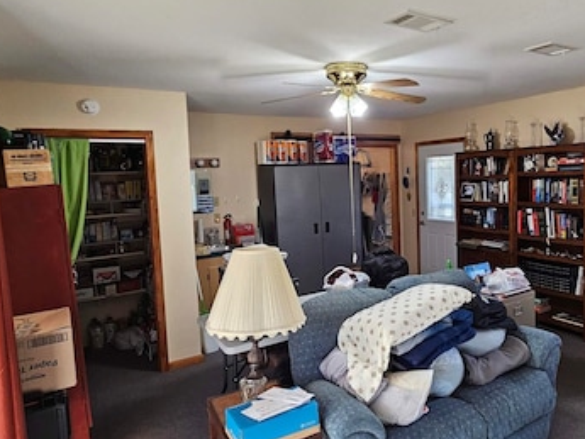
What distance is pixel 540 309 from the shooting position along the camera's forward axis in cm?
429

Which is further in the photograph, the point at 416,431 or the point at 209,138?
the point at 209,138

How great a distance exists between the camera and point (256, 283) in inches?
78.7

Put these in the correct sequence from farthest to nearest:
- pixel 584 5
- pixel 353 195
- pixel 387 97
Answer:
pixel 353 195, pixel 387 97, pixel 584 5

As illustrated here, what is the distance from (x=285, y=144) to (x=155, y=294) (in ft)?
7.27

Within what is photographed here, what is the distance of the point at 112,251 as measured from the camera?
533 cm

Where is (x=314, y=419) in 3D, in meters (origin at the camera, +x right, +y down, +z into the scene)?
(0.12, 0.86, 2.08)

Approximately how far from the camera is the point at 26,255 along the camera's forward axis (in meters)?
2.93

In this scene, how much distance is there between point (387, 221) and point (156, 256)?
3.30m

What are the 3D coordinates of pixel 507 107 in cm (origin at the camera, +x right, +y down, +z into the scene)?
(235, -122, 466)

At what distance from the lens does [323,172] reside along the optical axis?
5513 mm

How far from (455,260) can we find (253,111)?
9.79 ft

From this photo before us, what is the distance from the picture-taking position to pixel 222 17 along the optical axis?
2212 millimetres

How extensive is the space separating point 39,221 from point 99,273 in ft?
7.68

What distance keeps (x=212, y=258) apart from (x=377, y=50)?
2.93 m

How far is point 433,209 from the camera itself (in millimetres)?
5946

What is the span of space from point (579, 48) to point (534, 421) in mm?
2214

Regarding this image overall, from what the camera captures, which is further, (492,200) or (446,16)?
(492,200)

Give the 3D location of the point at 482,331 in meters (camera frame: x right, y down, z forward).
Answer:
(1.08, 0.64, 2.52)

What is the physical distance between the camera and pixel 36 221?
289 cm

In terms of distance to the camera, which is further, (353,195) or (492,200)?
(353,195)

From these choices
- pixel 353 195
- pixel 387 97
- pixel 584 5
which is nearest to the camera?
pixel 584 5

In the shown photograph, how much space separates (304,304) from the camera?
9.15 feet
